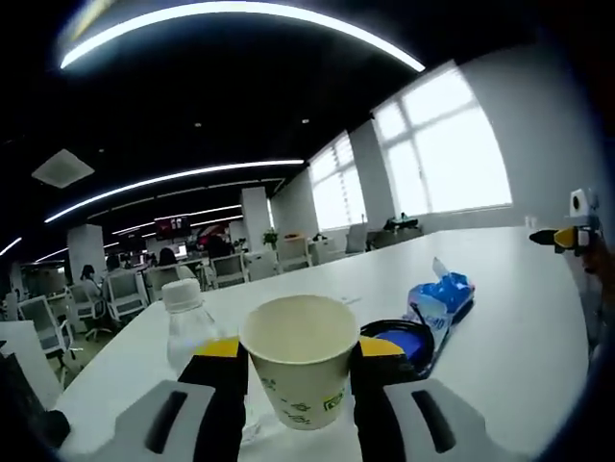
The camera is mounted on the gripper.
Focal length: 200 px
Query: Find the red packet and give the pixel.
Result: Not found.
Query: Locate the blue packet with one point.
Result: x=437, y=300
